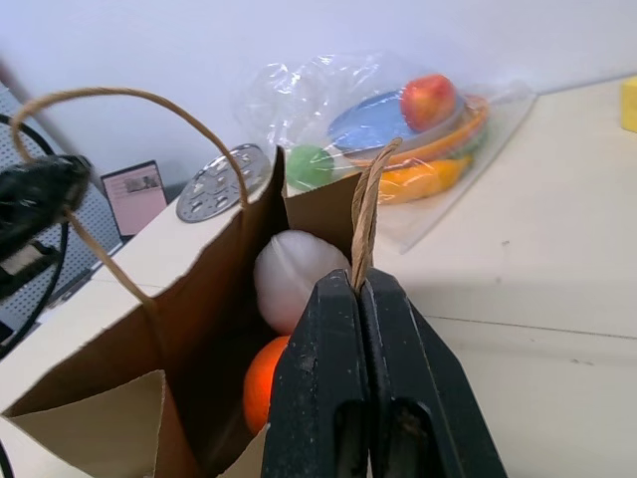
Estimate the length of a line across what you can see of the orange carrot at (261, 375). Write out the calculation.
Real span: about 5.2 cm
Edge pixels: (248, 427), (271, 341)
Span in pixels = sqrt((271 - 248)^2 + (427 - 341)^2) = 89 px
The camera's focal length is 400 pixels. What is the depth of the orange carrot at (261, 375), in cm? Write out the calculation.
Distance = focal length * real span / span in pixels = 400 * 5.2 / 89 = 23.4 cm
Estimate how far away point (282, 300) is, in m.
0.254
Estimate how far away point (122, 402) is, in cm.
17.6
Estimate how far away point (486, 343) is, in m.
0.272
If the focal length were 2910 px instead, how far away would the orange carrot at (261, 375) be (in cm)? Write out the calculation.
Distance = focal length * real span / span in pixels = 2910 * 5.2 / 89 = 170.0 cm
